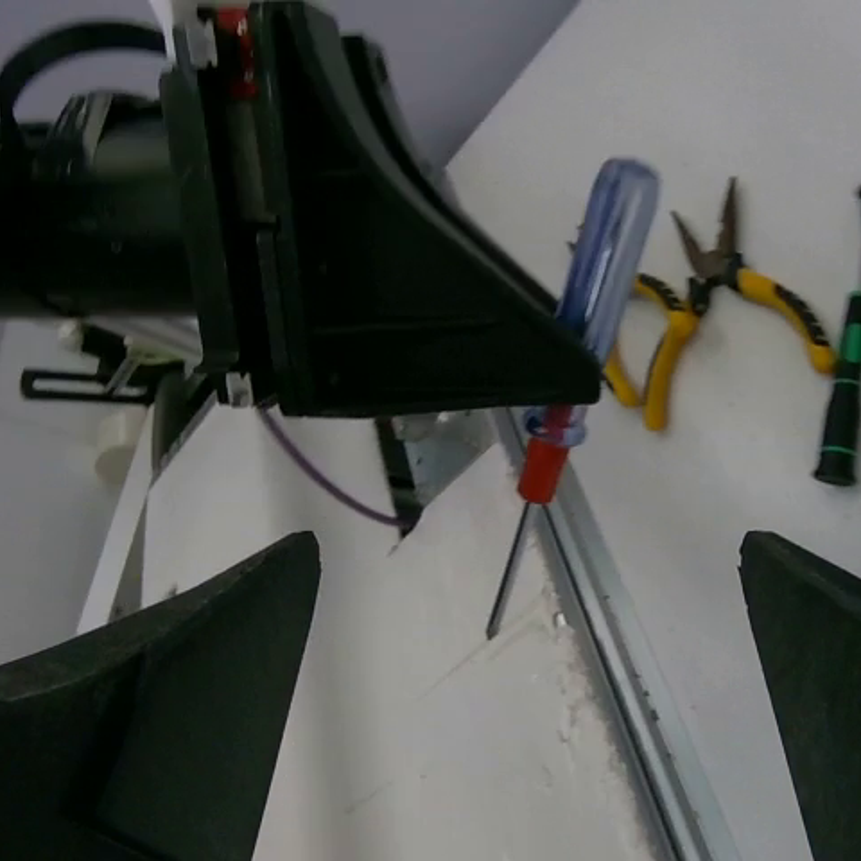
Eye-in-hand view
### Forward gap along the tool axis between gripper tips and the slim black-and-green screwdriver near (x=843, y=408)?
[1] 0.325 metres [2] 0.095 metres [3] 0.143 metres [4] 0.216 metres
[3]

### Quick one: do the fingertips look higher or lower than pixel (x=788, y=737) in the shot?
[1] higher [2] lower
[1]

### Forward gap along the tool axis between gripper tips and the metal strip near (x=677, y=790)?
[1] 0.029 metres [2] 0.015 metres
[2]

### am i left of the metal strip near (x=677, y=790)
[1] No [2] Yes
[2]

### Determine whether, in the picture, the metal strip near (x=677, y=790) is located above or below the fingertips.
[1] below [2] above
[1]

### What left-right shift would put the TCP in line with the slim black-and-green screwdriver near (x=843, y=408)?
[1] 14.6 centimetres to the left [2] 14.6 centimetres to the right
[2]

